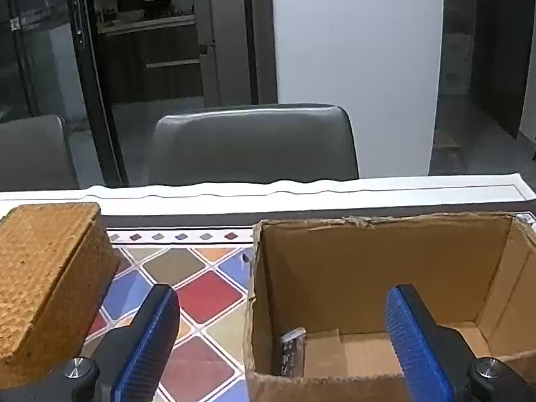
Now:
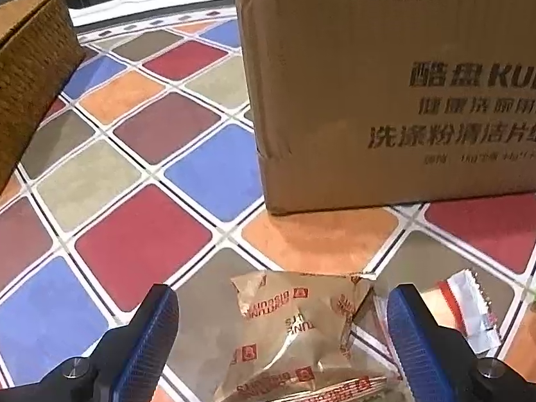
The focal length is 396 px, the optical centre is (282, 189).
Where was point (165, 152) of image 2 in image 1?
[193, 399]
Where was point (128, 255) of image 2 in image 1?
out of view
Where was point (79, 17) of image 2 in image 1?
[110, 201]
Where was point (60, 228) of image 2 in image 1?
out of view
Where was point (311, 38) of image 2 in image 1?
out of view
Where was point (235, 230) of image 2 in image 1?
out of view
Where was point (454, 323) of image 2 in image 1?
out of view
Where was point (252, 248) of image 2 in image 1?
out of view
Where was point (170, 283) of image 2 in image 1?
out of view
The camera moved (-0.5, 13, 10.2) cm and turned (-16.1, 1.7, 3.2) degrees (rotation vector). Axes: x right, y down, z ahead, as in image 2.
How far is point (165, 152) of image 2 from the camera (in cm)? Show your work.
In image 1: (193, 399)
Lens distortion: too large to triangulate
Estimated depth ≈ 26.8 cm
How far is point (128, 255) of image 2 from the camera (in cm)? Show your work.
In image 1: out of view, so can't triangulate
Estimated depth ≈ 20.9 cm
